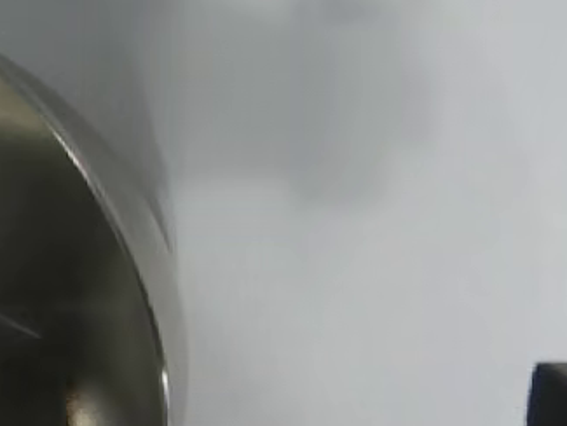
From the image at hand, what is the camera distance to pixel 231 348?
0.915 ft

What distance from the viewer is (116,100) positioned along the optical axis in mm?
280

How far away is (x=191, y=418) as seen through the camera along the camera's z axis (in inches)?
11.14

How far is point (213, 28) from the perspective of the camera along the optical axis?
273 millimetres

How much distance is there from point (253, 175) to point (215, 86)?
3.0cm

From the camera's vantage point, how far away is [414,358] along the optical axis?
270 mm

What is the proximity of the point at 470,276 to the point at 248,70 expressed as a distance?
8.9cm

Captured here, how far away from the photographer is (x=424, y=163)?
265 mm

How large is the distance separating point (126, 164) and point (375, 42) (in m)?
0.09

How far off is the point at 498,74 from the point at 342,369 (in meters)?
0.10

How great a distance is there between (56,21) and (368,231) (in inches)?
4.68

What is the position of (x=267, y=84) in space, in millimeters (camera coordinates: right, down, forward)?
(-5, -39, 271)

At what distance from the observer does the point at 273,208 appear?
273 mm

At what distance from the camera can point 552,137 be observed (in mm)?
259

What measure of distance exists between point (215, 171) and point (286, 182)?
0.02 metres

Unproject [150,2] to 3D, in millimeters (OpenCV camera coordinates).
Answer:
(-41, -66, 275)

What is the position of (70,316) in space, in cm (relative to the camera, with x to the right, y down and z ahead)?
(-6.8, 3.3, 28.0)

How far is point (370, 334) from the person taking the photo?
27.1cm
